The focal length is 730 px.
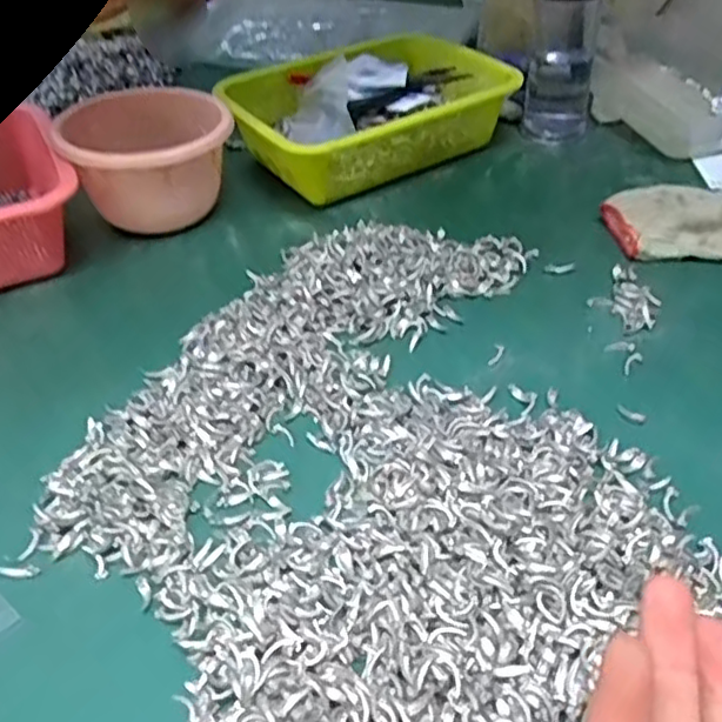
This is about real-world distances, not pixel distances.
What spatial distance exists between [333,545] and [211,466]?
3.85 inches

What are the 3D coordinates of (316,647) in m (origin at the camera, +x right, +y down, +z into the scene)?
(-0.020, 0.132, 0.336)

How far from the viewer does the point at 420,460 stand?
0.418 metres

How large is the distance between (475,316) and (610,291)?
0.107 meters

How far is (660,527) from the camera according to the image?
0.383 m

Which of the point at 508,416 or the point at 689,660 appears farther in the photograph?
the point at 508,416

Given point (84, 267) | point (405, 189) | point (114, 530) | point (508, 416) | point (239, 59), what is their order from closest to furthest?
point (114, 530), point (508, 416), point (84, 267), point (405, 189), point (239, 59)

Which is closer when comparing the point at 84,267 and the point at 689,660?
the point at 689,660

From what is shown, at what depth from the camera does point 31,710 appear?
0.341 metres

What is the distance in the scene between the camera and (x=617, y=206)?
2.046ft

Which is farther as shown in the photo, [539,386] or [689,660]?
[539,386]

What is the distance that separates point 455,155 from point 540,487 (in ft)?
1.467

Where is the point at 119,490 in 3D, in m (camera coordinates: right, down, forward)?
(-0.140, 0.075, 0.422)

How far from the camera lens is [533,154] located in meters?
0.756

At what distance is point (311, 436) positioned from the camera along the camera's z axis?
1.492ft

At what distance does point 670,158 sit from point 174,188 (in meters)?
0.483

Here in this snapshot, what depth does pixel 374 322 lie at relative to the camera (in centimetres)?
53.5

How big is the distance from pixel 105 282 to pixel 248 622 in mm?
367

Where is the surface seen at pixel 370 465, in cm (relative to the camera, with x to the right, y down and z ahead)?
(0.6, 6.1, 42.8)

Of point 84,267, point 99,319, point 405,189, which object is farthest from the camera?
point 405,189

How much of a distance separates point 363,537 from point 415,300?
0.221 m

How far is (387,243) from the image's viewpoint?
0.588 m

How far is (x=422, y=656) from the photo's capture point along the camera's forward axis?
1.090 ft
